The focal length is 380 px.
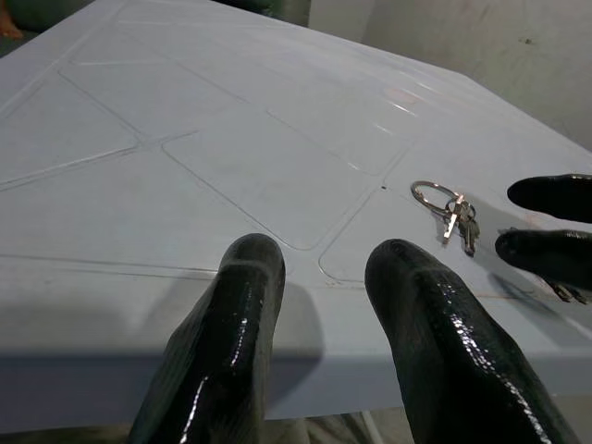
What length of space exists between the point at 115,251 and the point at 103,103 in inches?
5.42

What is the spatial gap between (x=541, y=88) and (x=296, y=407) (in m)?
1.075

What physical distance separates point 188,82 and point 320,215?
18.5cm

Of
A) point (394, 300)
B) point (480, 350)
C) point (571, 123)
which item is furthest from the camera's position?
point (571, 123)

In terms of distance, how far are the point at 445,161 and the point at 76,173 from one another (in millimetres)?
282

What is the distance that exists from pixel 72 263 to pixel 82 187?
0.047 metres

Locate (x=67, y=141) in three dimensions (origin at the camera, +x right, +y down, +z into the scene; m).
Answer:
(-0.114, -0.039, 0.181)

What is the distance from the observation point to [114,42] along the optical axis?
33.9cm

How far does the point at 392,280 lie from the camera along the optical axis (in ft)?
0.285

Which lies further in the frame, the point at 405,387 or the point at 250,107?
the point at 250,107

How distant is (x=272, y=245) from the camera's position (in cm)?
9.7

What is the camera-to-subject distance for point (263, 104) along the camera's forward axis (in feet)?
1.020

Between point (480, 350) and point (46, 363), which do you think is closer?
point (480, 350)

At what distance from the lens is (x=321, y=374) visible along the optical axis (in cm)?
13.0

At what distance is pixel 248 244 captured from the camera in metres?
0.093

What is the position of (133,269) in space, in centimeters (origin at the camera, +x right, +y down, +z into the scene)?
(-5.8, 1.6, 12.8)

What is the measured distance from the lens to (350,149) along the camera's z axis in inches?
11.23

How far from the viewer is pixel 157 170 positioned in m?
0.185

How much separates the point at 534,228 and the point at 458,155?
11.2cm

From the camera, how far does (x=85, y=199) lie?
151 millimetres

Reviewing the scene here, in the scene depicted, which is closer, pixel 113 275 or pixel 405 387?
pixel 405 387

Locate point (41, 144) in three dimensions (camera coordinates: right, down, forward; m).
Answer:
(-0.122, -0.036, 0.173)

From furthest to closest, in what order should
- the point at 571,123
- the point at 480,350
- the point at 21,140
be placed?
1. the point at 571,123
2. the point at 21,140
3. the point at 480,350
